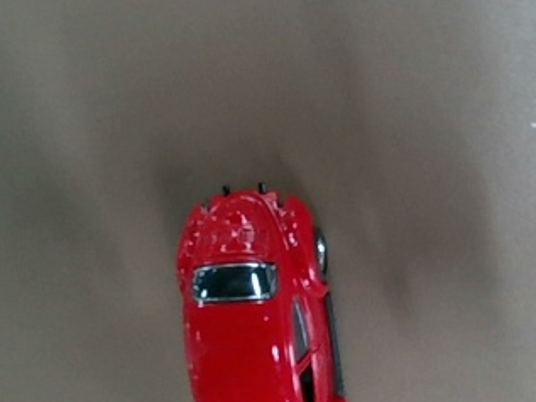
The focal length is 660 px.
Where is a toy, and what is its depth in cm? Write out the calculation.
Location: (262, 362)
Edges: (187, 352), (334, 331)
Apparent span = sqrt((334 - 187)^2 + (352 - 331)^2) = 148 px
Real span ≈ 4.2 cm
Depth = focal length * real span / apparent span = 660 * 4.2 / 148 = 18.7 cm
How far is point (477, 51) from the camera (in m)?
0.174
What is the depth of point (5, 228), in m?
0.214
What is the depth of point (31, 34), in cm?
19.2
